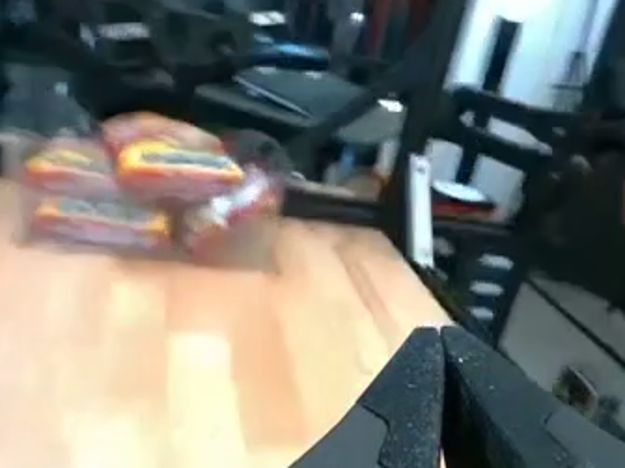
The z-distance from the camera to the spot at pixel x=319, y=437 is 40.9 cm.
The distance from the camera to the spot at pixel x=329, y=399 is 45.0 cm.
Depth comparison of the spot at pixel x=254, y=276 and the spot at pixel x=230, y=96: the farther is the spot at pixel x=230, y=96.
Looking at the spot at pixel x=265, y=321 and the spot at pixel x=612, y=364, the camera sits closer to the spot at pixel x=265, y=321.
From the viewpoint of this photo, the spot at pixel x=541, y=347 is 241.7 cm away.
